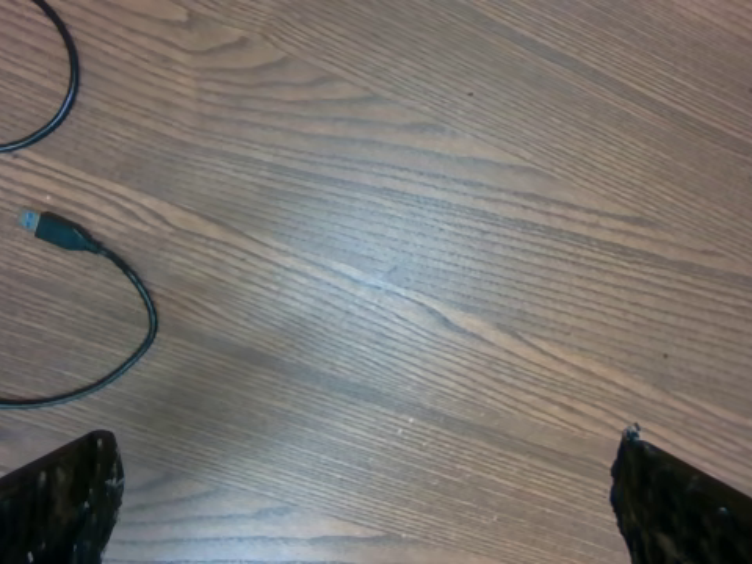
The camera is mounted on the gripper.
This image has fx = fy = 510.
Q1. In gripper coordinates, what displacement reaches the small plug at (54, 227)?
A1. left: 189 mm, down: 30 mm, forward: 212 mm

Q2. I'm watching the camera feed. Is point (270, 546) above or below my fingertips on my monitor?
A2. below

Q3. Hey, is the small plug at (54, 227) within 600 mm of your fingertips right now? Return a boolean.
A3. true

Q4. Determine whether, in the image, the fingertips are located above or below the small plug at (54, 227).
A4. below

